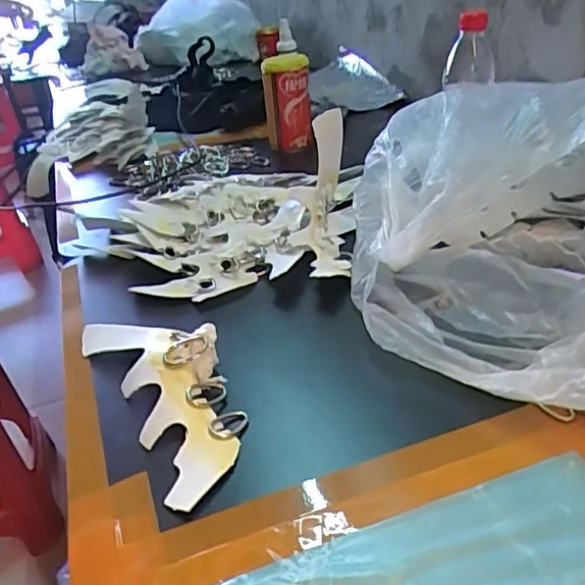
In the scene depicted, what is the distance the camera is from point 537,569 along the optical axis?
0.951 feet

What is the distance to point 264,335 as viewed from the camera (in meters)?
0.47

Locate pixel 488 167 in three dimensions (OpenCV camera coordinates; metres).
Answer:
(0.170, -0.108, 0.500)

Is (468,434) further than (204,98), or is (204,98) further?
(204,98)

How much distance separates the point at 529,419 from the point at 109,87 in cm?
102.7

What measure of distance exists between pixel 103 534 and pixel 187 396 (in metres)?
0.10

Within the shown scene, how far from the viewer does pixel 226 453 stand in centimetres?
36.2

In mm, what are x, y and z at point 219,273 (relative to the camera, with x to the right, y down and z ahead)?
(-69, -18, 544)

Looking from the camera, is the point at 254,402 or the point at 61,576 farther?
the point at 61,576

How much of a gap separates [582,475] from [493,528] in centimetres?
6.8

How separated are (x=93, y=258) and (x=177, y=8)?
90.6 cm

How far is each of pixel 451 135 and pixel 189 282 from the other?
0.28m

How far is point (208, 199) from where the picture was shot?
63.4cm

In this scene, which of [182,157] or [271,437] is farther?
[182,157]

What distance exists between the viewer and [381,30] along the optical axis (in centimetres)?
108.9

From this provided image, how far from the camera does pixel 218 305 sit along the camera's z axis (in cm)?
50.7

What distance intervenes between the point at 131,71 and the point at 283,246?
1.02 m

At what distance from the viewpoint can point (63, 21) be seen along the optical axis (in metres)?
1.76

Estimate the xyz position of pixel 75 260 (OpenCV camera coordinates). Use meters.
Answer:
(-0.231, -0.034, 0.614)

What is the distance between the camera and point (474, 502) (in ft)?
1.06

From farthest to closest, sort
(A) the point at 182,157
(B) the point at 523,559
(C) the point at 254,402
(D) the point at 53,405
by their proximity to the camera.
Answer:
1. (D) the point at 53,405
2. (A) the point at 182,157
3. (C) the point at 254,402
4. (B) the point at 523,559

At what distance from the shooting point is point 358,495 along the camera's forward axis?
335mm

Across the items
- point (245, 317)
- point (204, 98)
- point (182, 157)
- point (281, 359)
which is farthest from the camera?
point (204, 98)
